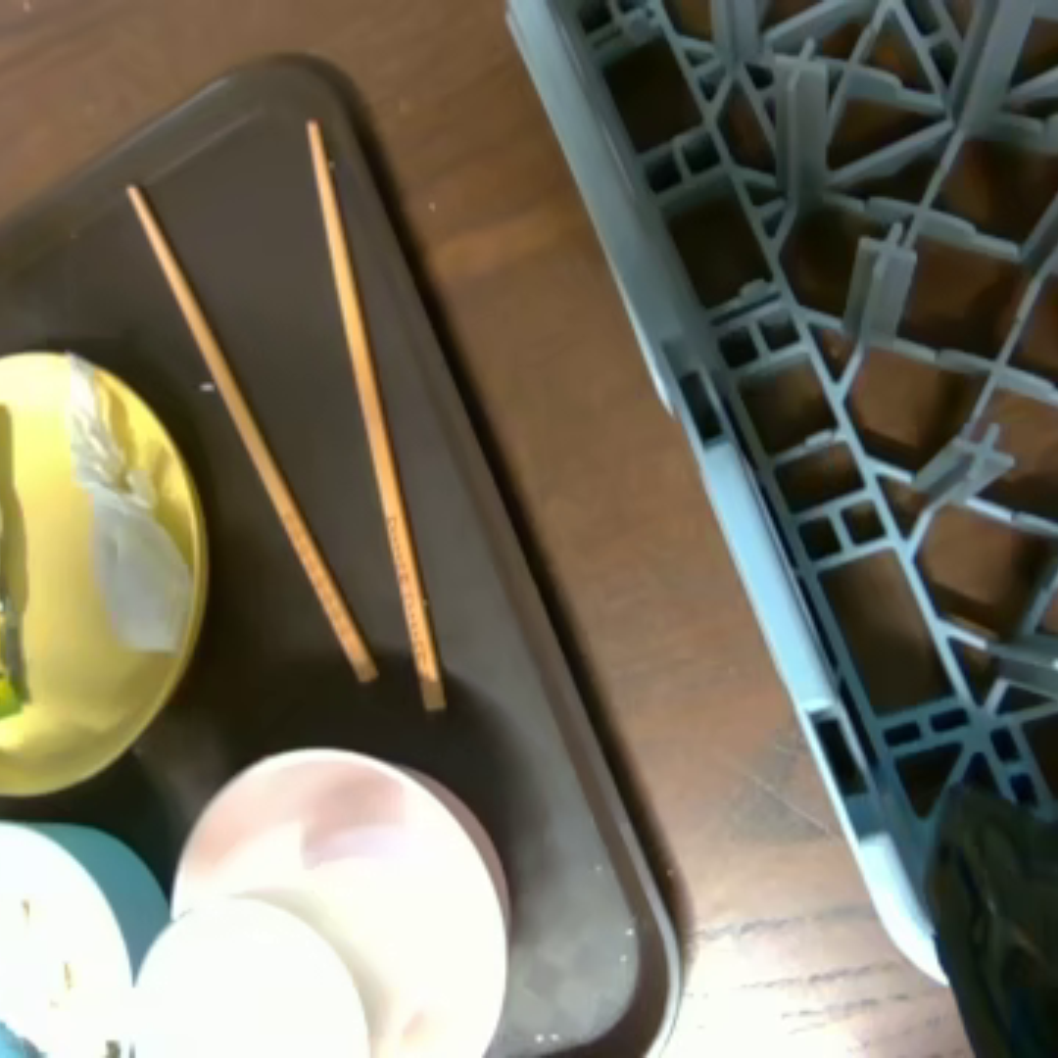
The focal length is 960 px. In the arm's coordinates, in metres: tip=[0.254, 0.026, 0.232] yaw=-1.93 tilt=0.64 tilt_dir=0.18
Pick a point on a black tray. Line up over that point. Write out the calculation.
Black tray: pixel (51, 289)
Where the gripper would land: (699, 706)
Gap right in the image ≈ -0.277 m
Gap up in the image ≈ 0.176 m
Image right, in the arm's axes = (cos(yaw), sin(yaw)) = (cos(-1.93), sin(-1.93)) = (-0.352, -0.936)
Image up, in the arm's axes = (-sin(yaw), cos(yaw)) = (0.936, -0.352)
Move = gap right · image right + gap up · image up = -0.277 · (-0.352, -0.936) + 0.176 · (0.936, -0.352) = (0.262, 0.197) m
New position = tip + move = (0.254, 0.026) + (0.262, 0.197) = (0.516, 0.223) m
Distance to move = √(0.262² + 0.197²) = 0.328 m
Lined up before moving (within 0.02 m)? 0.328 ≥ 0.02, so no
